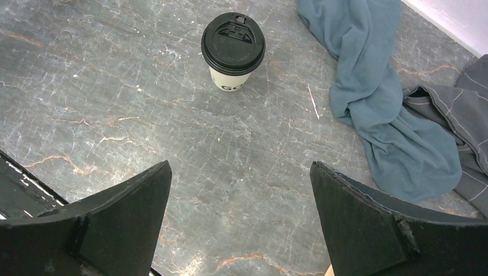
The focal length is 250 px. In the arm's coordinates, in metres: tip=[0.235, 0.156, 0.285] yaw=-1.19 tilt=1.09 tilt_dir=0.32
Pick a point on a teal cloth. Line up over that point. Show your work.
Teal cloth: pixel (411, 149)
Spot straight below the gripper: (223, 181)
Error right in the image ≈ 0.311 m
Error up in the image ≈ 0.052 m
Image right, in the arm's axes = (cos(yaw), sin(yaw)) = (cos(-1.19), sin(-1.19)) = (0.372, -0.928)
Image up, in the arm's axes = (-sin(yaw), cos(yaw)) = (0.928, 0.372)
Move = error right · image right + error up · image up = 0.311 · (0.372, -0.928) + 0.052 · (0.928, 0.372) = (0.164, -0.269) m
New position = tip + move = (0.235, 0.156) + (0.164, -0.269) = (0.399, -0.113) m
Length of the move = √(0.164² + (-0.269)²) = 0.315 m
Lined up before the move (within 0.02 m)? 0.315 ≥ 0.02, so no
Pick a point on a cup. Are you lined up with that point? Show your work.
Cup: pixel (232, 37)
Spot straight below the gripper: (223, 181)
Error right in the image ≈ 0.005 m
Error up in the image ≈ 0.191 m
Image right, in the arm's axes = (cos(yaw), sin(yaw)) = (cos(-1.19), sin(-1.19)) = (0.372, -0.928)
Image up, in the arm's axes = (-sin(yaw), cos(yaw)) = (0.928, 0.372)
Move = error right · image right + error up · image up = 0.005 · (0.372, -0.928) + 0.191 · (0.928, 0.372) = (0.179, 0.066) m
New position = tip + move = (0.235, 0.156) + (0.179, 0.066) = (0.414, 0.222) m
Length of the move = √(0.179² + 0.066²) = 0.191 m
Lined up (within 0.02 m)? 0.191 ≥ 0.02, so no
